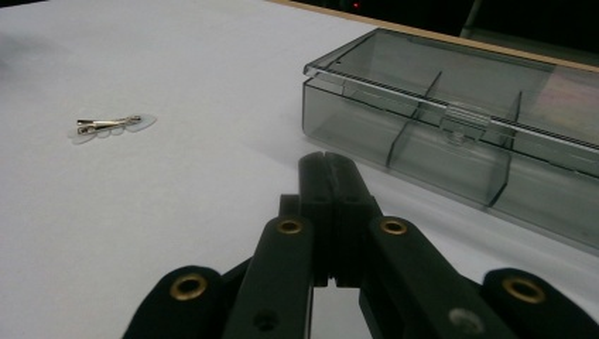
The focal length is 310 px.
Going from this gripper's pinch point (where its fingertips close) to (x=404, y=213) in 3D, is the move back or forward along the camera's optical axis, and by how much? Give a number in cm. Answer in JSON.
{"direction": "forward", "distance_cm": 5.6}

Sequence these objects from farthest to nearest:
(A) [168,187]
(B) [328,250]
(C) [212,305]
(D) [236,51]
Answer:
(D) [236,51] > (A) [168,187] > (B) [328,250] > (C) [212,305]

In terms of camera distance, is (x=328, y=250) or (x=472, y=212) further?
(x=472, y=212)

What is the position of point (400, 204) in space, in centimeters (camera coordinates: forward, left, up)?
(17.4, -5.7, -2.0)

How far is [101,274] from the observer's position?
136mm

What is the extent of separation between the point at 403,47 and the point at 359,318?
0.694 feet

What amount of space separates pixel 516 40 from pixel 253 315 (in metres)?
1.721

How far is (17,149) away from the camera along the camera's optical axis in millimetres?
199

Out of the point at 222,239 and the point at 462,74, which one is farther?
the point at 462,74

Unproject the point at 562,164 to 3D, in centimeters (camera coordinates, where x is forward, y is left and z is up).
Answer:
(13.6, -11.8, 0.2)

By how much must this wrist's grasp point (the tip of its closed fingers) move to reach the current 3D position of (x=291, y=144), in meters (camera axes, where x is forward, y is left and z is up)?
(0.099, 0.014, 0.023)

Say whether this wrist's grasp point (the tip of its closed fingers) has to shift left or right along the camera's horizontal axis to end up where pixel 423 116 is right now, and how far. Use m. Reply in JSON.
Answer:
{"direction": "right", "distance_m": 0.055}

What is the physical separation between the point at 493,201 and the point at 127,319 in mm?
184

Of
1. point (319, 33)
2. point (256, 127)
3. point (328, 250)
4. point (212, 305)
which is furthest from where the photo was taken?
point (319, 33)

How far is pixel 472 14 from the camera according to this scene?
135.6 cm

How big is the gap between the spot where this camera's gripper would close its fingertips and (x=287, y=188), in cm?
6.9

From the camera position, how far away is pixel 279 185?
18.1cm

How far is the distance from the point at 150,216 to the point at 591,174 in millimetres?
208

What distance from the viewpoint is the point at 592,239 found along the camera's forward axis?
0.492 ft

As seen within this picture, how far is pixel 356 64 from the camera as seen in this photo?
23.3 cm

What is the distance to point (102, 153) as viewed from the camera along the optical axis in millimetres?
198

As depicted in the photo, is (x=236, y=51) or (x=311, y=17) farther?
(x=311, y=17)

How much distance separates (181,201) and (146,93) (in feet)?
0.446

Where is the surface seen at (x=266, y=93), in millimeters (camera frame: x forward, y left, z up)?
(265, 28, 65)

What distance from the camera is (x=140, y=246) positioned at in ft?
0.483

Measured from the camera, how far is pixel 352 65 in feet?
0.744

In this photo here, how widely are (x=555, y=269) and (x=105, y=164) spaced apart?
0.253m
